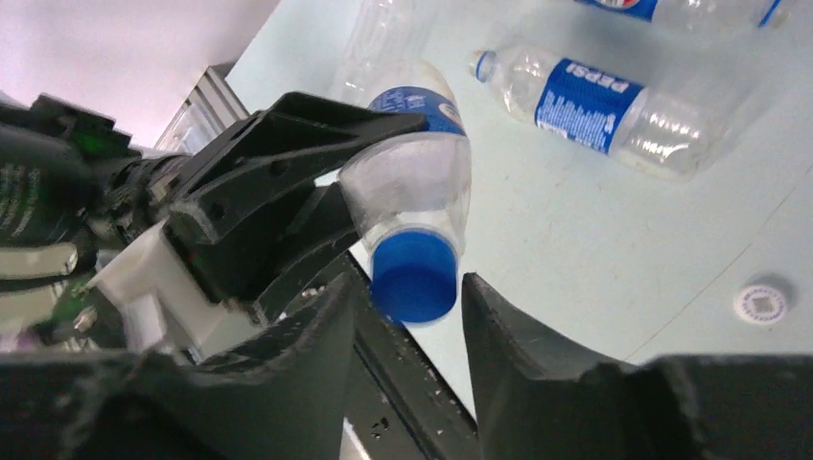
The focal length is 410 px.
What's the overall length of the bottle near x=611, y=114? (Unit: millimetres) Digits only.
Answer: 224
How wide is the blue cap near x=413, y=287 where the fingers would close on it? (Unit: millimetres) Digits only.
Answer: 27
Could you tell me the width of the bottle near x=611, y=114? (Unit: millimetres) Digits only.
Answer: 61
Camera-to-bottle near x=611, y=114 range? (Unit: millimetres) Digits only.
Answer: 337
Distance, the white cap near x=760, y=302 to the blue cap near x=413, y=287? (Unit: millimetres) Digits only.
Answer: 323
